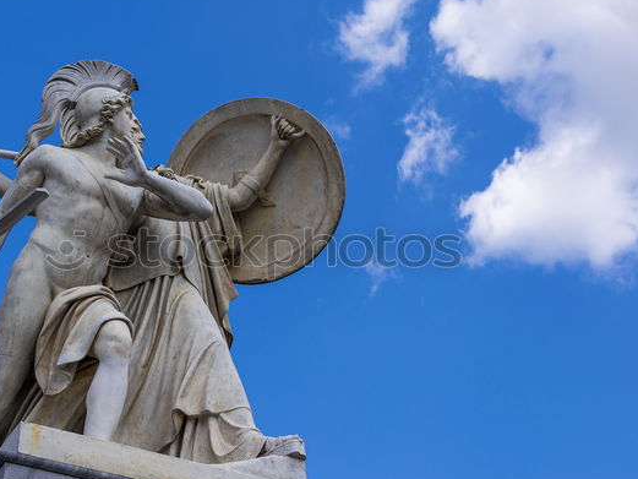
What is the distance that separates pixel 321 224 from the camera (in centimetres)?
1107

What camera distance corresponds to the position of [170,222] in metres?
10.5

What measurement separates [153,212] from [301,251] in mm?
1540

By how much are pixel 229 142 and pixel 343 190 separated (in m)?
1.21

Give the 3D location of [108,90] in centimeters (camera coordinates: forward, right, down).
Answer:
(1079, -185, -131)

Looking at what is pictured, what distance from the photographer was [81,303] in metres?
9.42

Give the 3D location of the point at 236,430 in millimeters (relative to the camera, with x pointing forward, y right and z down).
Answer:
(8996, -599, 1397)

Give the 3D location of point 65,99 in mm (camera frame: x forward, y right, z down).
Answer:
(10880, -2250, -1241)

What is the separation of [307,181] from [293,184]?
14cm

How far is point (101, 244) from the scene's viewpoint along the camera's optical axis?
991cm

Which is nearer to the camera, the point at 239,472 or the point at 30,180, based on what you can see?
the point at 239,472

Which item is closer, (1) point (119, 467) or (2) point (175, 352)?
(1) point (119, 467)

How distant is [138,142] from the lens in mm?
10708

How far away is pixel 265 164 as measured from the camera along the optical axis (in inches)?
437

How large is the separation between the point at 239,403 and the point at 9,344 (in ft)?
6.00

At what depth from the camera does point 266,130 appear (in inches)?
447

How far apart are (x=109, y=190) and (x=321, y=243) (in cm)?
204

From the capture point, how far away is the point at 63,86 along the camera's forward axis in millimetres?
11028

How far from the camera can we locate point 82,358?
9105 mm

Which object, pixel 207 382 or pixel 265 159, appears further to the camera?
pixel 265 159

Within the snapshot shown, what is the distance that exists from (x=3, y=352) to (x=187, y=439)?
159 centimetres
